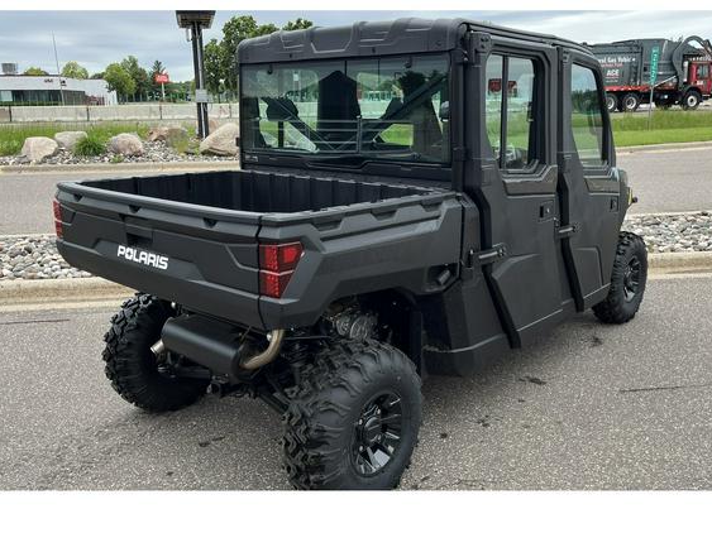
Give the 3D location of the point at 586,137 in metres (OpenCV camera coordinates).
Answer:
(1.55, -0.87, 4.59)

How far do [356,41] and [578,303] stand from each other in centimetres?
221

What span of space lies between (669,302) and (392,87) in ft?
11.6

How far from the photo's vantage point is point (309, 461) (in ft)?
9.41

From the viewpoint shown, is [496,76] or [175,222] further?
[496,76]

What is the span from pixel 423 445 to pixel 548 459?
637 millimetres

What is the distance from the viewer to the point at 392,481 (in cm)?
314

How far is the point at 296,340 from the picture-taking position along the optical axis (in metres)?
3.22

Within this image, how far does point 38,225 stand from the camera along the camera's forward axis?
9.16 meters

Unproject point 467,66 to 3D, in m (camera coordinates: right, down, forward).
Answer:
(0.56, -1.01, 3.45)

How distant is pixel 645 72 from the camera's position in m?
34.1

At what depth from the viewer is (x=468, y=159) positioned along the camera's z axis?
3.52 meters

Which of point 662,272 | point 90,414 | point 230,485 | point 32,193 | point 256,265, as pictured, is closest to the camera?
point 256,265

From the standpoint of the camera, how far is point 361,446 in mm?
3076

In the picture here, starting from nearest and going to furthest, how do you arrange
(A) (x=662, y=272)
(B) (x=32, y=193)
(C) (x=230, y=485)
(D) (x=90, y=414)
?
(C) (x=230, y=485), (D) (x=90, y=414), (A) (x=662, y=272), (B) (x=32, y=193)

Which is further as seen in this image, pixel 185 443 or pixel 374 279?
pixel 185 443

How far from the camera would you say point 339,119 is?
4.12m

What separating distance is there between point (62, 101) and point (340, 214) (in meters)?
81.1

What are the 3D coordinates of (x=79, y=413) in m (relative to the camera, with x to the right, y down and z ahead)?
(-1.62, 0.86, 4.01)

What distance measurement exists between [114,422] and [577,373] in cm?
291

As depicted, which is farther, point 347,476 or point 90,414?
point 90,414

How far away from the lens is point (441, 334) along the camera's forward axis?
11.9ft

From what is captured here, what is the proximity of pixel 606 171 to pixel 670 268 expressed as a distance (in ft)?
8.76
